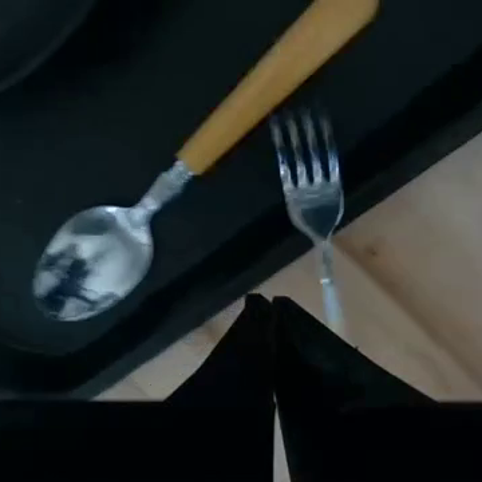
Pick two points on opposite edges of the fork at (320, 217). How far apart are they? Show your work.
Real size ≈ 2.0 cm
Endpoints: (293, 224), (343, 213)
Size in the image = √((343 − 293)² + (224 − 213)²) = 51 px
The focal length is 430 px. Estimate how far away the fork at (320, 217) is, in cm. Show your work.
Depth = focal length × real size ÷ size in the image = 430 × 2.0 ÷ 51 = 16.9 cm
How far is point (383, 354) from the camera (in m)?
0.21
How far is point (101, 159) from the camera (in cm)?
19.0
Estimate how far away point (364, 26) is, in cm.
16.2
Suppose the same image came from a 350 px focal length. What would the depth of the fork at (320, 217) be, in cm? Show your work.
Depth = focal length × real size ÷ size in the image = 350 × 2.0 ÷ 51 = 13.7 cm
